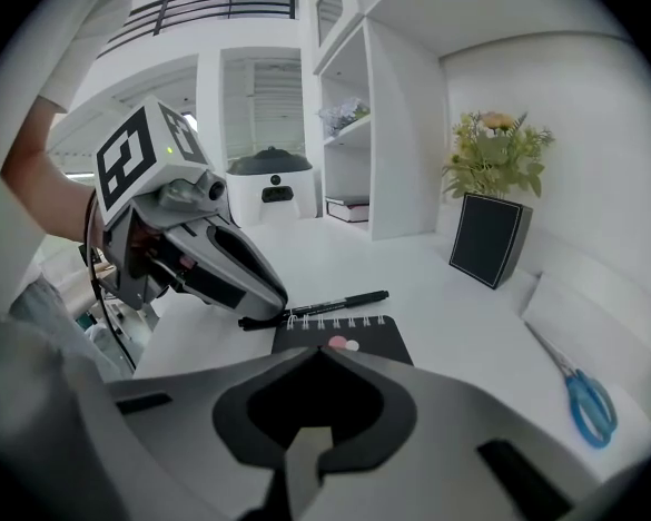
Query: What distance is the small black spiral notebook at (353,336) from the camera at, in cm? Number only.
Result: 13.1
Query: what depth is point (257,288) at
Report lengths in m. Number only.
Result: 0.118
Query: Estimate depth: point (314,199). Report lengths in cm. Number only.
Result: 98.3
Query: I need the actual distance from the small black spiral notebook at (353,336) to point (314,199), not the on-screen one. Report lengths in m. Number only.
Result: 0.959
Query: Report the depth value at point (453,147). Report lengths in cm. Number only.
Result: 32.2
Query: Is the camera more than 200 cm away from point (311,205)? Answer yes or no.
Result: No.
